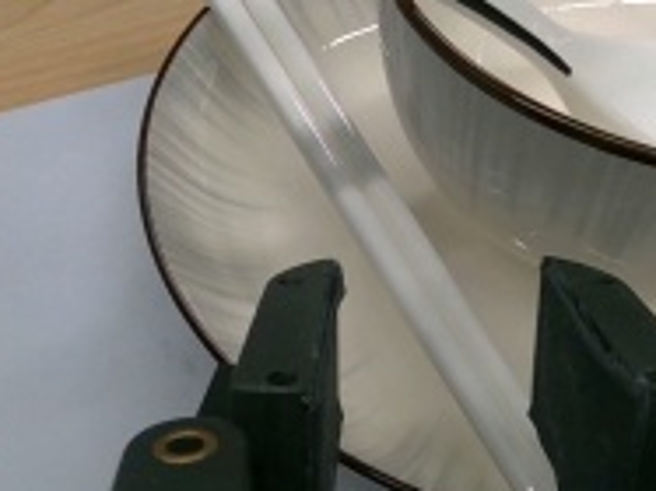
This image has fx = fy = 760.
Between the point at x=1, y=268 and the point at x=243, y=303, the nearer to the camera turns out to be the point at x=243, y=303.
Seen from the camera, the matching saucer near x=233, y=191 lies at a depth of 17.0 cm.
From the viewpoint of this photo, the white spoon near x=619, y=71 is 16.1 cm away.
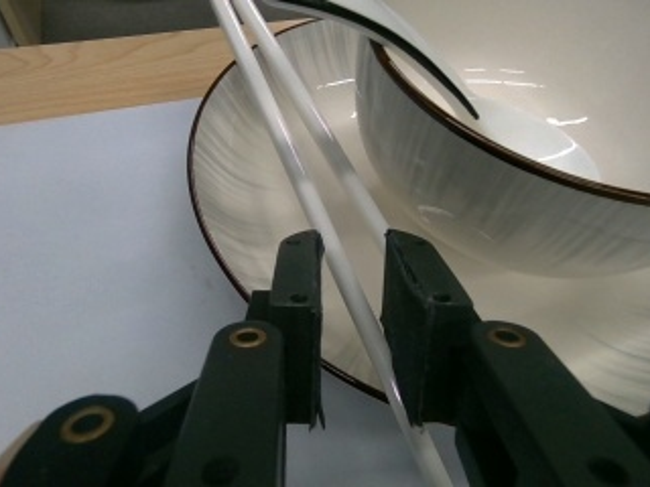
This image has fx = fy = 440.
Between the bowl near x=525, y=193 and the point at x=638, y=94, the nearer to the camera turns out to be the bowl near x=525, y=193.
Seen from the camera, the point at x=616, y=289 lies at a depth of 14.6 cm.
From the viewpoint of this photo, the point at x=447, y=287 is 7.8 cm away.
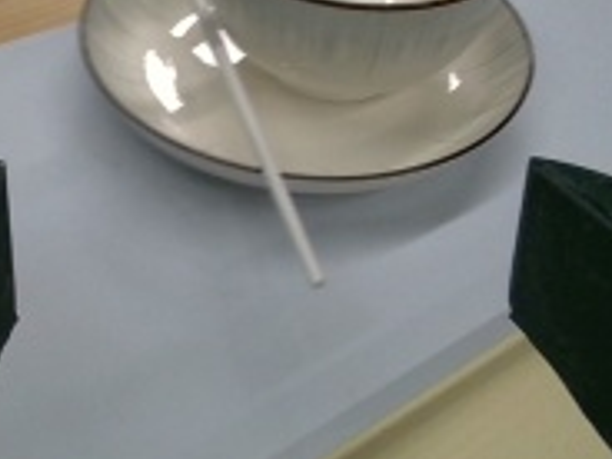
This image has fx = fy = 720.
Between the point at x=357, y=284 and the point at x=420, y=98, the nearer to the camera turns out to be the point at x=357, y=284.
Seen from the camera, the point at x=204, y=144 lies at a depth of 26.2 cm.
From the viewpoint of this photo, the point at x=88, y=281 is 23.1 cm away.
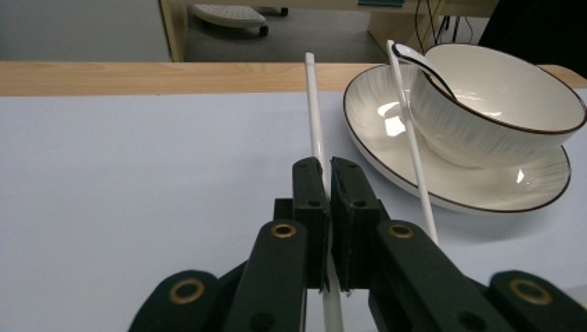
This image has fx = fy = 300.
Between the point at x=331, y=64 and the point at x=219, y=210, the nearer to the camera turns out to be the point at x=219, y=210.
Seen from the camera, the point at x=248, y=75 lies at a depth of 35.2 cm.
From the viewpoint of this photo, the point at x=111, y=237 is 17.8 cm away.
